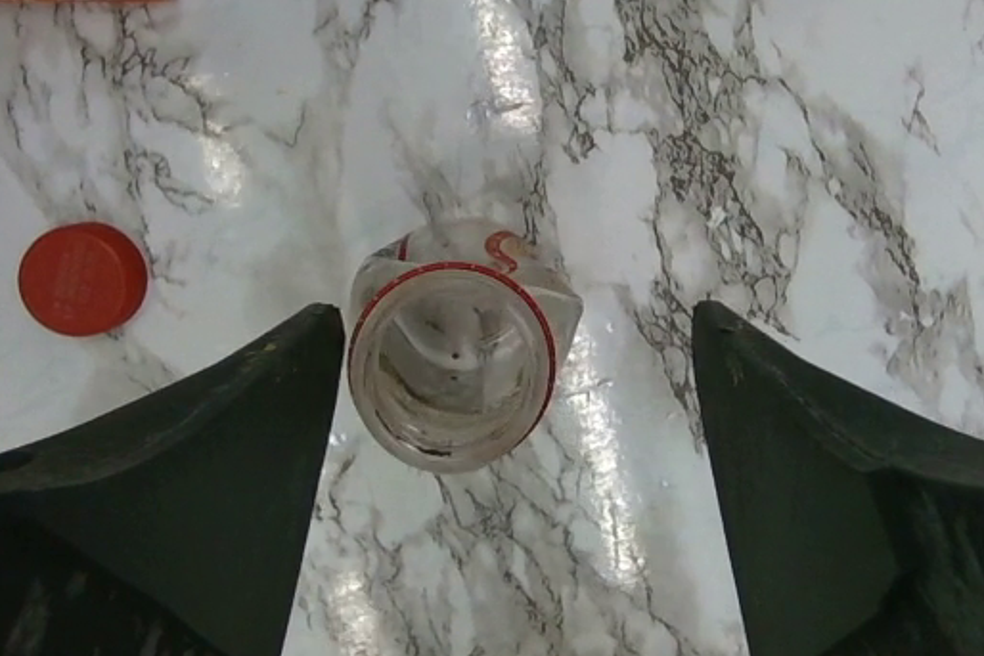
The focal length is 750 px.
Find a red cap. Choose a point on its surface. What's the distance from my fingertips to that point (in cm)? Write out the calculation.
Where the fingertips would meet: at (514, 321), depth ≈ 14.9 cm
Red cap: at (83, 280), depth ≈ 26.0 cm
Ahead = object depth - fingertip depth = 26.0 - 14.9 = 11.1 cm
Right of the fingertips ≈ -15.5 cm
Down from the fingertips ≈ 0.1 cm
Straight-line distance = sqrt(ahead^2 + right^2 + down^2) = sqrt(11.1^2 + (-15.5)^2 + 0.1^2) = 19.1 cm
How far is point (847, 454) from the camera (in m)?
0.075
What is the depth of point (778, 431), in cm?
9.2
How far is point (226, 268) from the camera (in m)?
0.274
